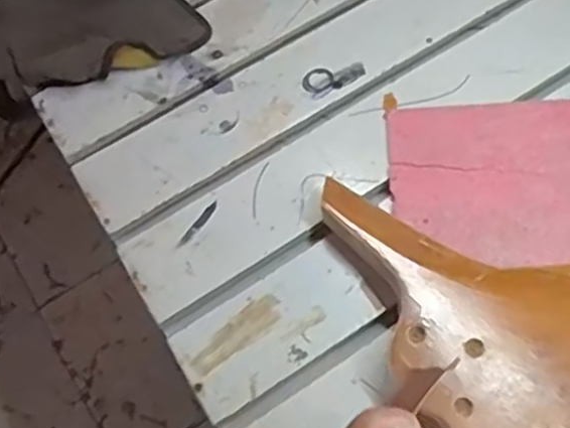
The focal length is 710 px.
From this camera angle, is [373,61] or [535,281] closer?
[535,281]

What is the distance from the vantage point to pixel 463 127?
680 millimetres

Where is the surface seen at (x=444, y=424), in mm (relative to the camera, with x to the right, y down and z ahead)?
(118, 154, 520)

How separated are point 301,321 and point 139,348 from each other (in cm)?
92.5

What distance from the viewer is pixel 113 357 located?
4.878ft

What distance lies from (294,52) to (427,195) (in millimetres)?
218

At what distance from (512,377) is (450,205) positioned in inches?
6.81

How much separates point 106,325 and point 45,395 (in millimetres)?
169

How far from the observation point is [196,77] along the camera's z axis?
75.0cm

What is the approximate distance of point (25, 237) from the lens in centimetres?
163.4

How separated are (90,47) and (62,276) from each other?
91.6 cm

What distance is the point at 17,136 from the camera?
1.759 metres

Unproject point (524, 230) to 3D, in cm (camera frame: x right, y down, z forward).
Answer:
(21.5, 1.4, 62.4)

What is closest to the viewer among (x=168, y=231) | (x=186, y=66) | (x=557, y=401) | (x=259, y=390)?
(x=557, y=401)

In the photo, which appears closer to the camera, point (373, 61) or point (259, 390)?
point (259, 390)

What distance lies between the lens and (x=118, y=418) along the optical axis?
1.427m

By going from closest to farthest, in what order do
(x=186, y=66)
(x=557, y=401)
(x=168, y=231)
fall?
(x=557, y=401), (x=168, y=231), (x=186, y=66)

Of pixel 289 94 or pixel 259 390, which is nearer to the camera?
pixel 259 390

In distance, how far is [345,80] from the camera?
2.389 feet

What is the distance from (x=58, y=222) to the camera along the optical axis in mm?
1619

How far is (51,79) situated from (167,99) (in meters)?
0.119

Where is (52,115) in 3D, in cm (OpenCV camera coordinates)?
(-23.5, -10.2, 75.6)

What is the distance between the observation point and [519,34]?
719mm
